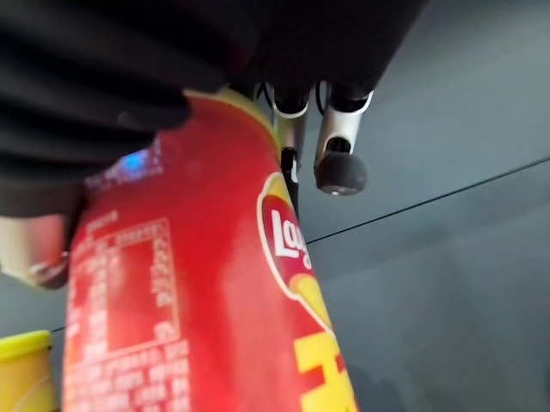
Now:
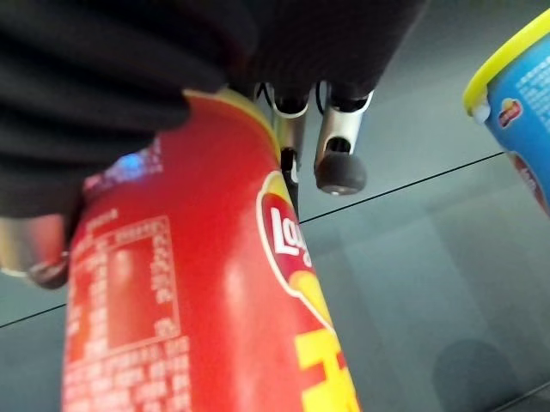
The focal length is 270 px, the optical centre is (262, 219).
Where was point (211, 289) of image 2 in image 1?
moved
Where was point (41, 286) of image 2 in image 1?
on the gripper
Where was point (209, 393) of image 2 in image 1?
moved
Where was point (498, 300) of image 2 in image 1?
out of view
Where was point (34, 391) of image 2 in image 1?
hidden
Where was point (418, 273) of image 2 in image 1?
[537, 268]
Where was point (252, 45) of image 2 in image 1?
on the gripper
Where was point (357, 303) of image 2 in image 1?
[462, 300]
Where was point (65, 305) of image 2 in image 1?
hidden
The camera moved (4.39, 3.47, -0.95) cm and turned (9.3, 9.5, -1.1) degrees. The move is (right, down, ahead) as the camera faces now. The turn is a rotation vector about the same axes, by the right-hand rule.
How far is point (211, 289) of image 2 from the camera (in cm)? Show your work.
Same point in image 1: it moved, so can't triangulate
Depth ≈ 6.2 cm
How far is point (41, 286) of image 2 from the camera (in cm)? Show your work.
Same point in image 1: it moves with the camera, so can't triangulate
Depth ≈ 8.7 cm
